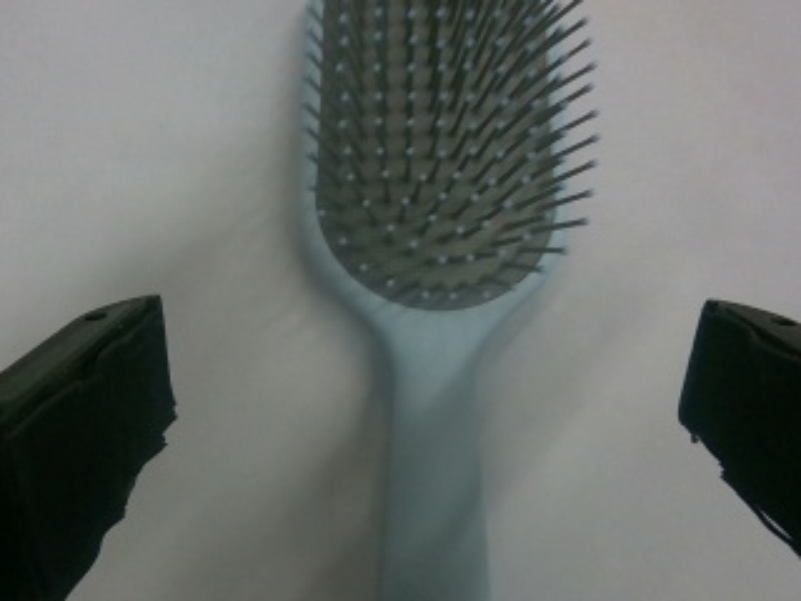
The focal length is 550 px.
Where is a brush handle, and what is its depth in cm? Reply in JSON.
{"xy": [436, 569], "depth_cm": 12.1}
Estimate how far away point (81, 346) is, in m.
0.073
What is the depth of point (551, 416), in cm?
15.0
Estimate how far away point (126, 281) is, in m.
0.152
